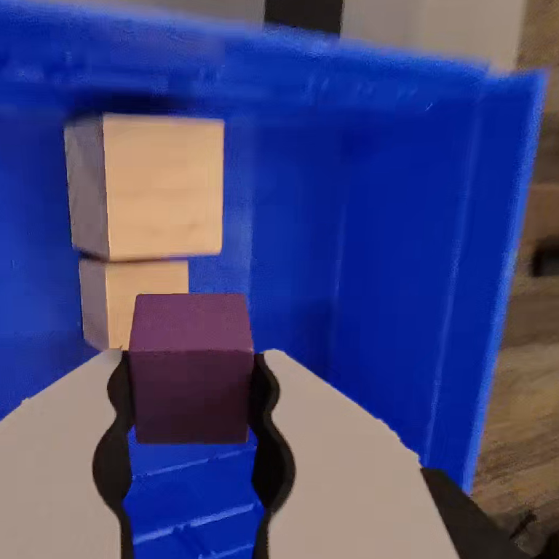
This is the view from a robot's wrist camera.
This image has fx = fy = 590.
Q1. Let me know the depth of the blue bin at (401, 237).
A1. approx. 13 in

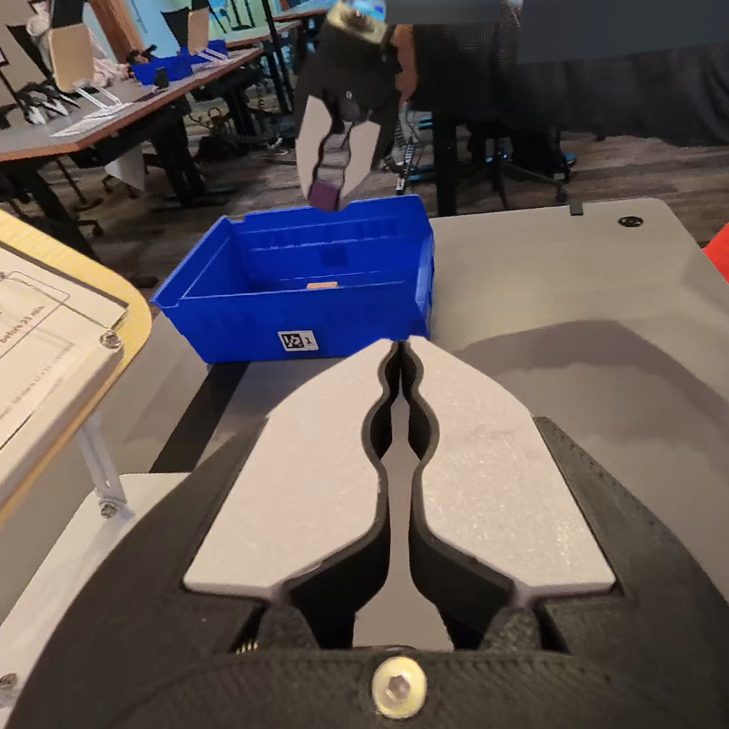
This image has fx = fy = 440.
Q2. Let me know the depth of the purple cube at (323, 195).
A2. approx. 18 in

